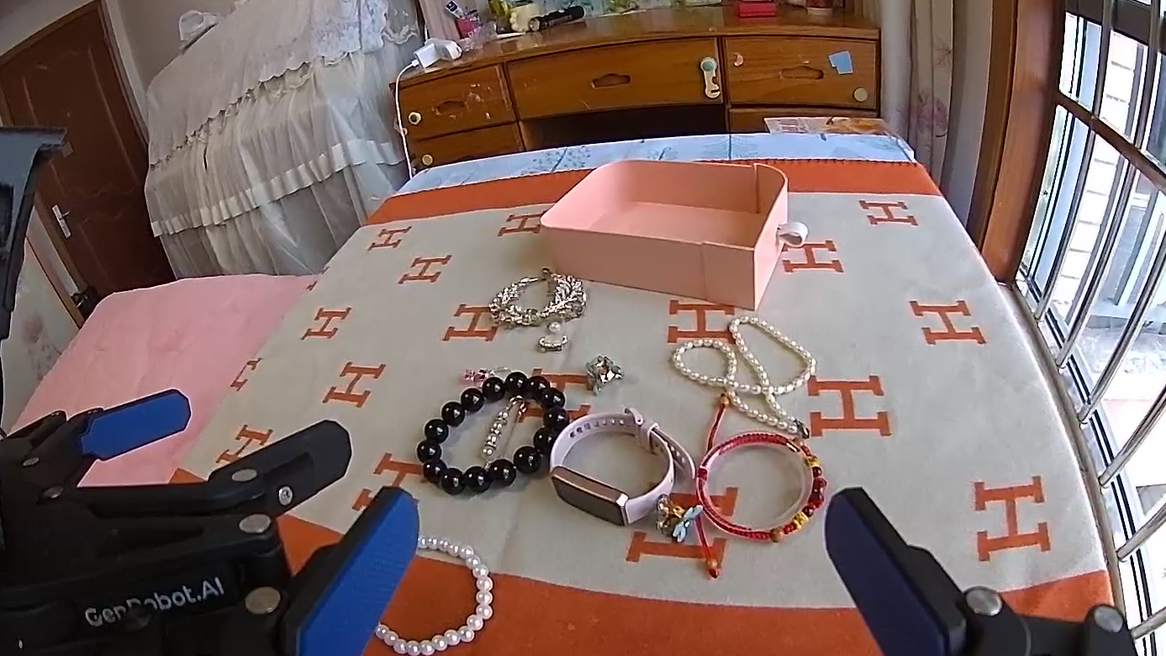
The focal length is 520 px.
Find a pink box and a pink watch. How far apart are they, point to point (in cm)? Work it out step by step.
Pink box: pixel (678, 203), depth ≈ 46.6 cm
Pink watch: pixel (589, 495), depth ≈ 24.0 cm
Offset in the image plane ≈ 21.5 cm
Depth offset = 46.6 - 24.0 = 22.6 cm
Distance = √(offset in the image plane² + depth offset²) = √(21.5² + 22.6²) = 31.2 cm
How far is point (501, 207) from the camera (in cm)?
53.9
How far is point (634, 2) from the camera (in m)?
1.343
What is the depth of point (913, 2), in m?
0.732
